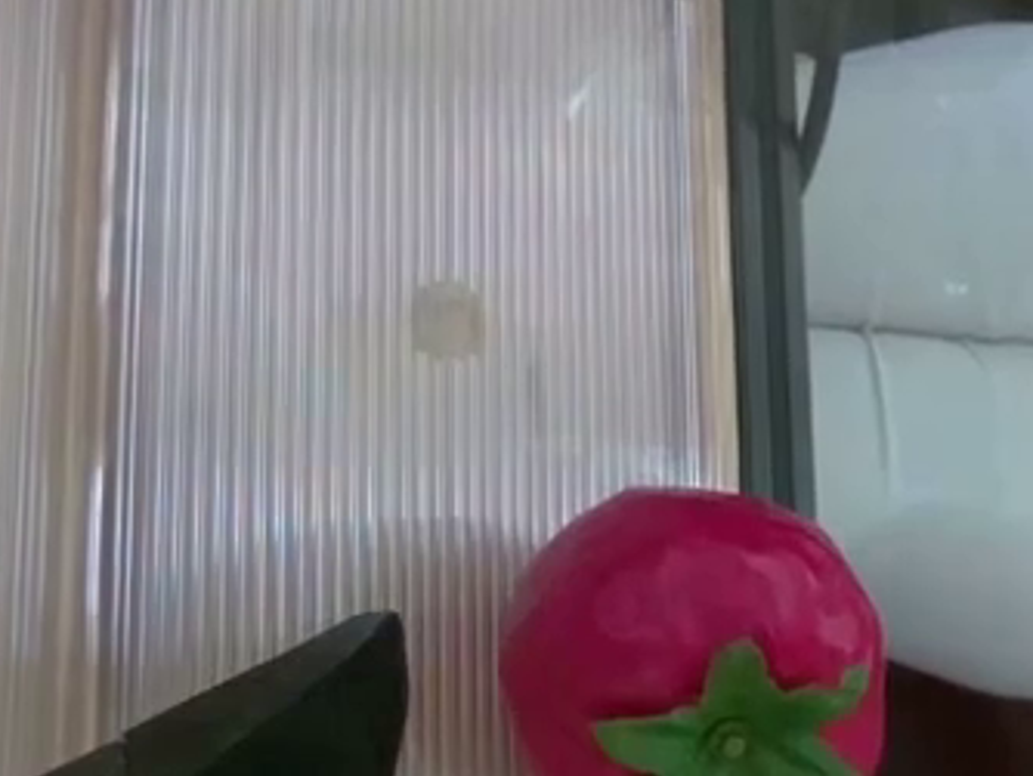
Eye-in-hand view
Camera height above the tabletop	19.0 cm.
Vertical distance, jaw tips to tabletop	10.0 cm.
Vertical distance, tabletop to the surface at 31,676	0.0 cm.
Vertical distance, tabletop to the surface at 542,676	5.2 cm.
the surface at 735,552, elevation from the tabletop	6.9 cm.
